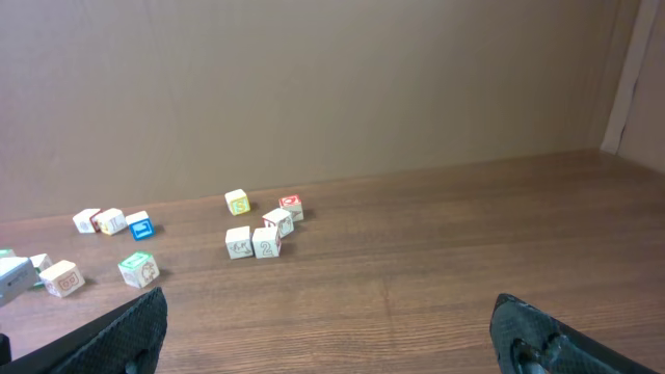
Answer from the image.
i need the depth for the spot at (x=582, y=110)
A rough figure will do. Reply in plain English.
Approximately 62cm.
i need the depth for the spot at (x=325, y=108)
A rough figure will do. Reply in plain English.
Approximately 59cm.
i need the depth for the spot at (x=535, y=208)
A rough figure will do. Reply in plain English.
Approximately 48cm.
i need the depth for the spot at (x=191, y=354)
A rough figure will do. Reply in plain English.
Approximately 32cm.
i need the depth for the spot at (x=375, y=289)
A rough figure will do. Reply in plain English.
Approximately 37cm.
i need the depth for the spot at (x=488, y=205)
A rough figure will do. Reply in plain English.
Approximately 50cm.
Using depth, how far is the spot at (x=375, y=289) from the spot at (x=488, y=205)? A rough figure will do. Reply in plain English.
About 25cm, straight-line.
